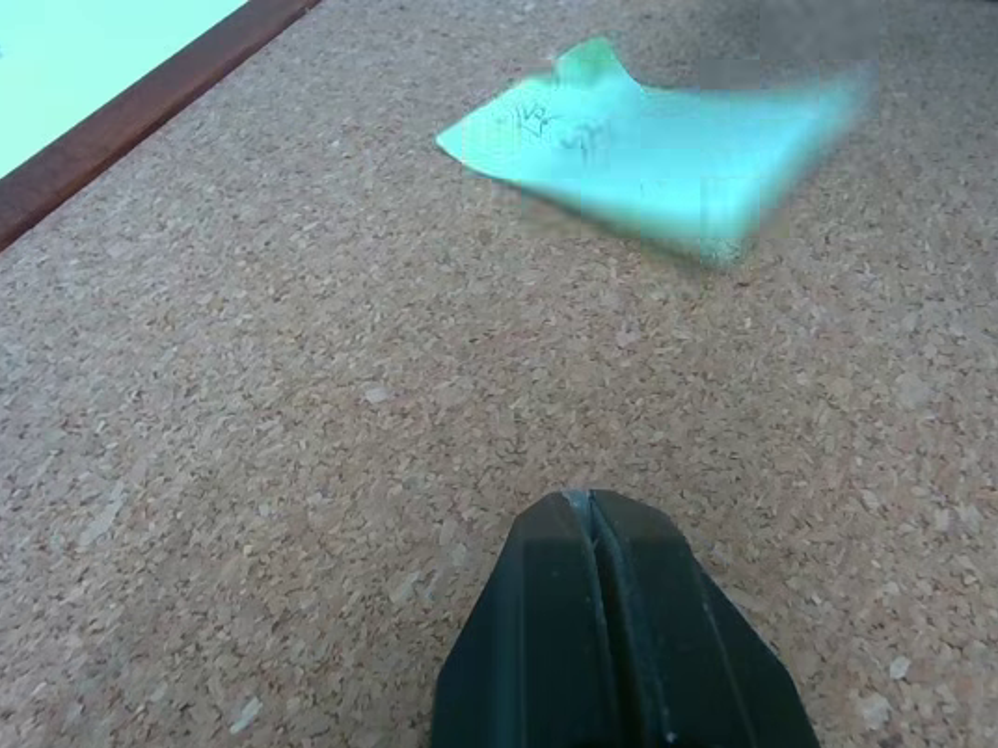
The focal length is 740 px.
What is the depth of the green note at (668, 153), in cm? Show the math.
True span ~ 7.9 cm
Opposite edges: (449, 128), (806, 169)
Apparent span = sqrt((806 - 449)**2 + (169 - 128)**2) = 359 px
Distance = focal length * true span / apparent span = 740 * 7.9 / 359 = 16.3 cm
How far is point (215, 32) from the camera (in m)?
0.201
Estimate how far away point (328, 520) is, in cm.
10.8
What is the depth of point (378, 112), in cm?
17.4
